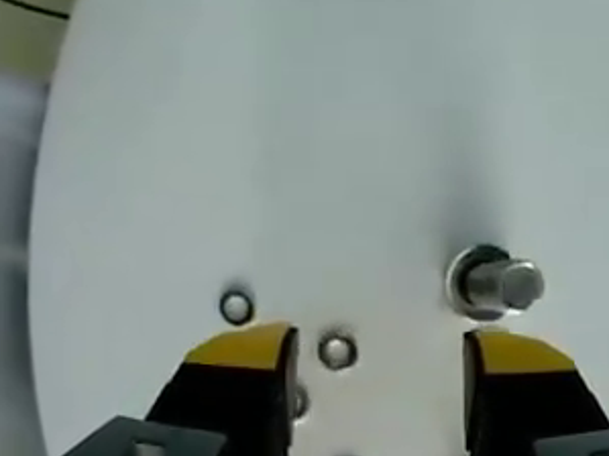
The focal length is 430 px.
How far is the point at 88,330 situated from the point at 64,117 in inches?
5.27

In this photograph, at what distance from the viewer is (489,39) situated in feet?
0.682

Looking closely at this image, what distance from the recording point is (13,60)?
3.480 ft

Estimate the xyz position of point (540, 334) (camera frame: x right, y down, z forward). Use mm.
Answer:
(113, 58, 188)

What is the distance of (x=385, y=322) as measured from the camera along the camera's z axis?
0.201 m

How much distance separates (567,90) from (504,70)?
39 millimetres

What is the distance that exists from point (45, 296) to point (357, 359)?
0.188 metres

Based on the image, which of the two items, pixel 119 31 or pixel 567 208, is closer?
pixel 567 208

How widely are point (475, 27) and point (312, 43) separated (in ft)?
0.308

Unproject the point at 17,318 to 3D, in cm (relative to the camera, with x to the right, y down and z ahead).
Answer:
(-19.4, 7.0, 24.2)

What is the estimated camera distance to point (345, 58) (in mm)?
220

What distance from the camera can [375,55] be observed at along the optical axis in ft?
0.713

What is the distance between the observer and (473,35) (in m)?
0.210

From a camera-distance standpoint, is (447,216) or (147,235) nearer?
(447,216)

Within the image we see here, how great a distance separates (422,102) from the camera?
210 mm

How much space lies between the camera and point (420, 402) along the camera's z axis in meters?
0.194

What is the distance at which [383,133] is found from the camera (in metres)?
0.212

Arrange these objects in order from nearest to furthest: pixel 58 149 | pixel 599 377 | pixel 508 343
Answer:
pixel 508 343 → pixel 599 377 → pixel 58 149

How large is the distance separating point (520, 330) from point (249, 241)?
5.56 inches

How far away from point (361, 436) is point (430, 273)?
0.293 feet

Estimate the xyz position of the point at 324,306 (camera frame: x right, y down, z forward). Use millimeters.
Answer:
(9, 38, 207)

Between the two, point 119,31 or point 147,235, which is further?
point 119,31

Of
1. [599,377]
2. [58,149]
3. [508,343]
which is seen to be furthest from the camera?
[58,149]
